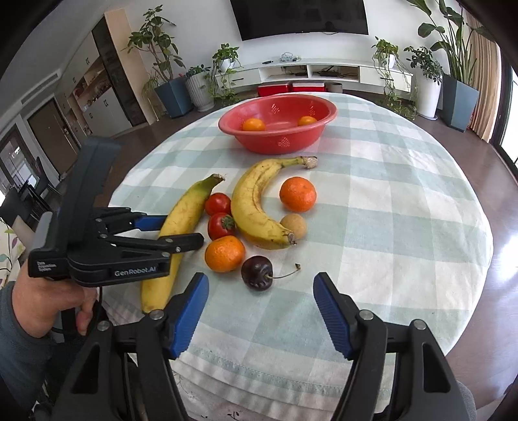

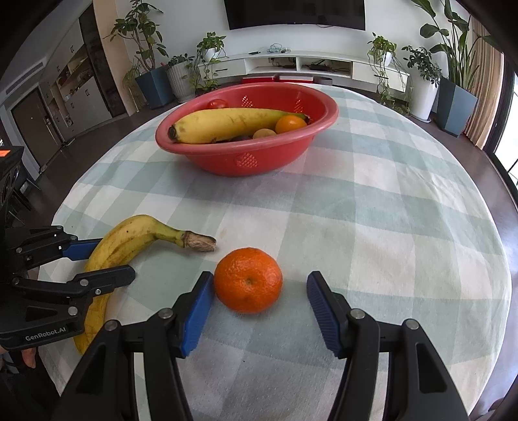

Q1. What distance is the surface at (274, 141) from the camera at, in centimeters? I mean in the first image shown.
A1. About 25.4 cm.

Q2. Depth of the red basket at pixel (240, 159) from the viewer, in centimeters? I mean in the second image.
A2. 15.3 cm from the camera.

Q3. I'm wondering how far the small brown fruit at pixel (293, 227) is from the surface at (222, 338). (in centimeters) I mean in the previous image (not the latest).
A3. Around 11.6 cm, point to point.

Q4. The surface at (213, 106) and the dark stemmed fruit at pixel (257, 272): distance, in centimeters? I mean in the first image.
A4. approx 246.6 cm

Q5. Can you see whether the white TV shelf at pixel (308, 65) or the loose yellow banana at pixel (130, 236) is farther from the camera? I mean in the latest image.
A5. The white TV shelf is the more distant one.

